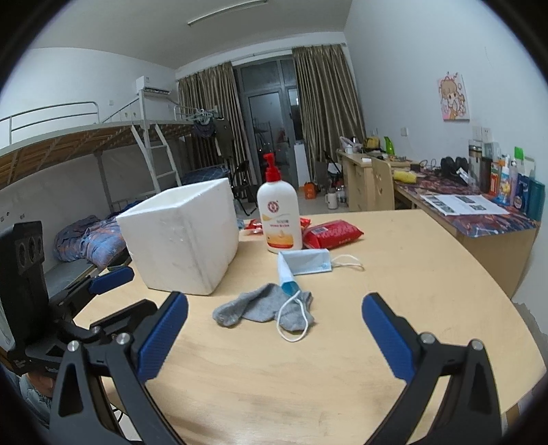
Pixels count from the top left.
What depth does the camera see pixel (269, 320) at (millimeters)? Close to 270 mm.
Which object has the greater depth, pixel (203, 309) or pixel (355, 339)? Pixel (203, 309) lies farther out.
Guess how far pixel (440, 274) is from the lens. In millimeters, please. It's roughly 275 mm from the lens.
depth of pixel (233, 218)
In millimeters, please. Estimated at 441 mm.
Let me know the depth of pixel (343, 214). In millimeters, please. 578 mm.
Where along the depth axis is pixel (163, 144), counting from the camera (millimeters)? 1846 mm from the camera.
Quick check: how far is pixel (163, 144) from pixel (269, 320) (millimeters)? 2220 mm
